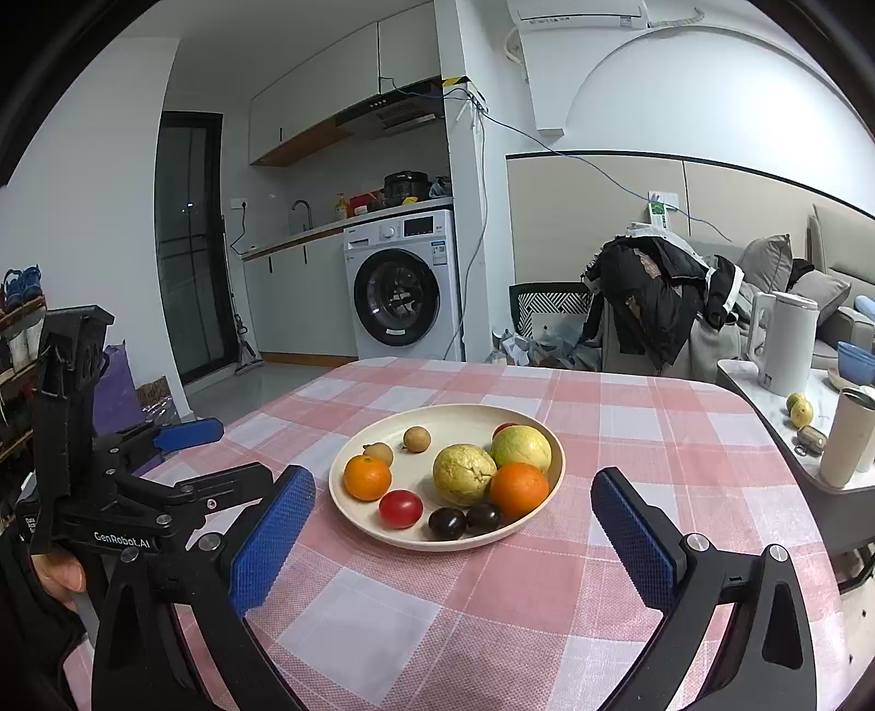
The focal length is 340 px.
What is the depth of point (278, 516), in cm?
7.8
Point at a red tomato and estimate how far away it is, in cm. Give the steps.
Location: (399, 507)
Opposite edges: (378, 509), (423, 509)
Size in the image = 423 − 378 = 45 px
True size ≈ 3.2 cm
Depth = focal length × true size / size in the image = 340 × 3.2 / 45 = 24.2 cm
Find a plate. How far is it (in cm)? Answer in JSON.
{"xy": [451, 423], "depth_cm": 36.3}
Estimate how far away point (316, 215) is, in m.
2.337
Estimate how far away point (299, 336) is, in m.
2.288
